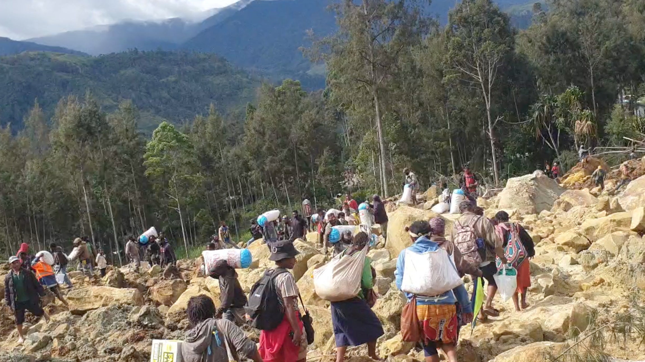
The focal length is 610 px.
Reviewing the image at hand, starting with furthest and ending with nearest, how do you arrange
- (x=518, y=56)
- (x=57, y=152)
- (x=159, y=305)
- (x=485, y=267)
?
1. (x=57, y=152)
2. (x=518, y=56)
3. (x=159, y=305)
4. (x=485, y=267)

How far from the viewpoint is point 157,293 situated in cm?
1081

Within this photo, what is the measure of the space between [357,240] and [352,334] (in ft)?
2.58

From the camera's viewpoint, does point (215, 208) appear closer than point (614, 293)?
No

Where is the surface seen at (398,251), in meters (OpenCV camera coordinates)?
(1.38, 1.27, 10.87)

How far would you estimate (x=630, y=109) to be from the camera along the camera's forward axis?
34.4m

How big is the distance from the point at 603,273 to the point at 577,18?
2903cm

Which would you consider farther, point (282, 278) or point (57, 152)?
point (57, 152)

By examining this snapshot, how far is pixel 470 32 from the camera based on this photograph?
27766mm

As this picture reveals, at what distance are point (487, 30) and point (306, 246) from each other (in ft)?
65.2

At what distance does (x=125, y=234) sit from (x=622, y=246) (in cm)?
3962

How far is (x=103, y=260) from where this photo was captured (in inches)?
669

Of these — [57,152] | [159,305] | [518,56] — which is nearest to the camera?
[159,305]

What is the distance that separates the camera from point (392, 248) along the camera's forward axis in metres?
11.1

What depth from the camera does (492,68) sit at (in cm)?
2758

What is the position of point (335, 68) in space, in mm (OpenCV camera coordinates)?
(556, -4464, 24652)

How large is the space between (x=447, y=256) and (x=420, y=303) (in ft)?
1.31

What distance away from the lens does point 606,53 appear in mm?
30711

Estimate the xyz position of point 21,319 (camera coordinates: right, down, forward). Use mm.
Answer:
(-4402, 2042, 9195)

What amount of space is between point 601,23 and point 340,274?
3157 cm

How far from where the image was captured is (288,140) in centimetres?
3920

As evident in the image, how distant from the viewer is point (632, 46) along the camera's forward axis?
103ft

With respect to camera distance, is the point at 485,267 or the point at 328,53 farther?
the point at 328,53
